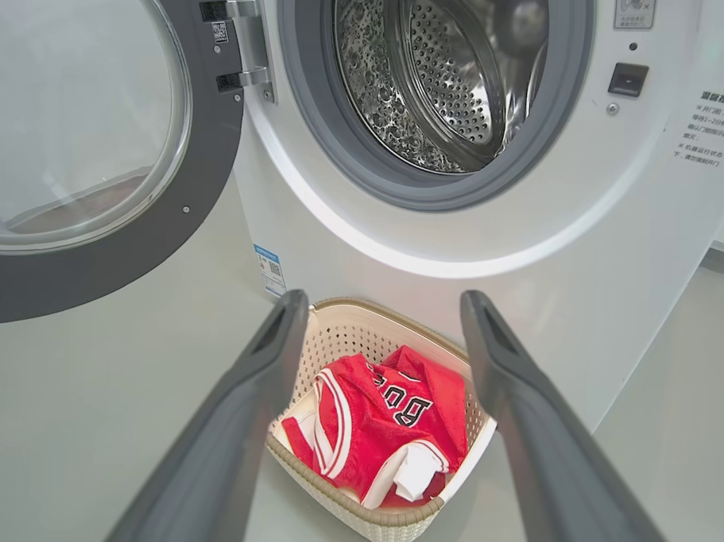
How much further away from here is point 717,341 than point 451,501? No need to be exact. 8 inches
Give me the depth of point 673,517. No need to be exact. 17 inches
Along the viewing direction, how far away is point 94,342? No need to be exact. 28 inches
